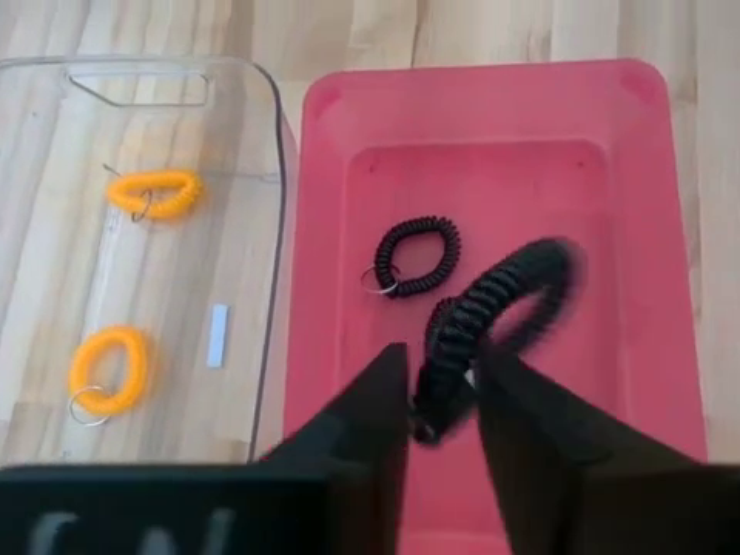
Prompt: Work out how far left or right the pink tray at x=642, y=232 is from the claw.
Response: 12.3 cm to the right

Prompt: How far forward must the end effector still travel before its fingertips draw level with the pink tray at x=642, y=232?
Response: 17.0 cm

